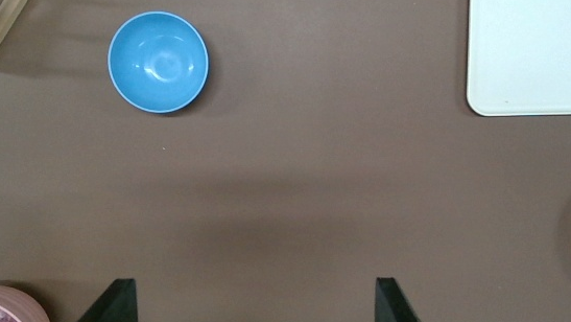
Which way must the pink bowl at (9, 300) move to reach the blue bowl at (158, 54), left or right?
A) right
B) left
A
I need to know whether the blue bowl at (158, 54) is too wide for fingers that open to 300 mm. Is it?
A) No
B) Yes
A
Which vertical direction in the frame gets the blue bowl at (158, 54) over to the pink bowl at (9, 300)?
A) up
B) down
B
